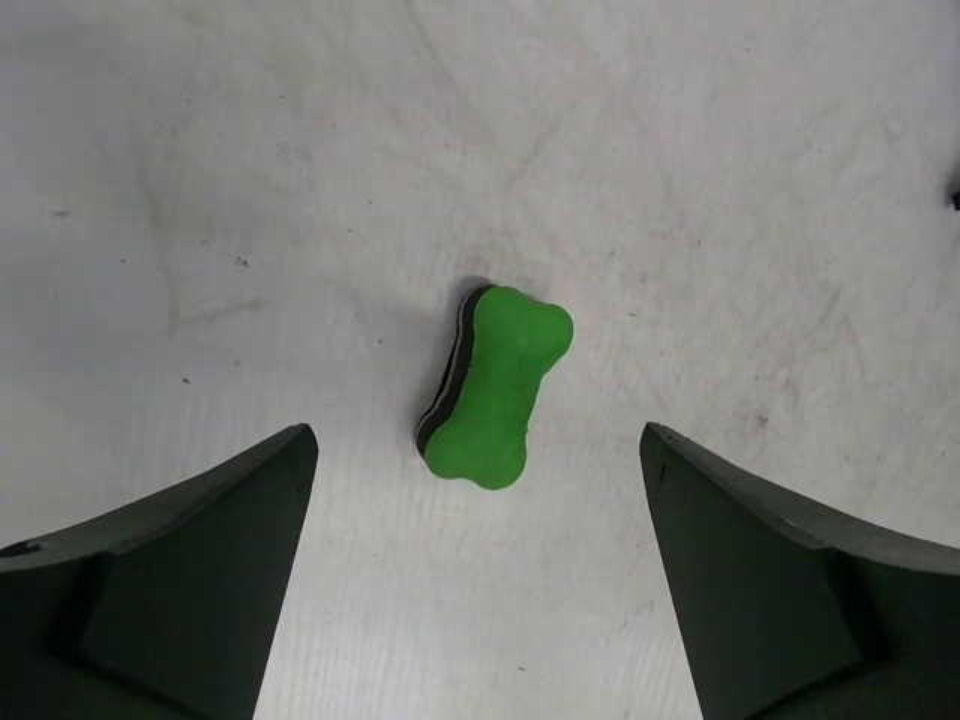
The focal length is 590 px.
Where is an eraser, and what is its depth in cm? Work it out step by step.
Location: (503, 383)
Endpoints: (457, 479), (526, 295)
Size in pixels = sqrt((526 - 457)^2 + (479 - 295)^2) = 197 px
Physical size: about 7.0 cm
Depth = focal length * physical size / size in pixels = 590 * 7.0 / 197 = 21.0 cm
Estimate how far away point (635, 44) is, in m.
0.217
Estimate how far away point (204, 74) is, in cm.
17.4
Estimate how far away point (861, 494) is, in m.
0.317
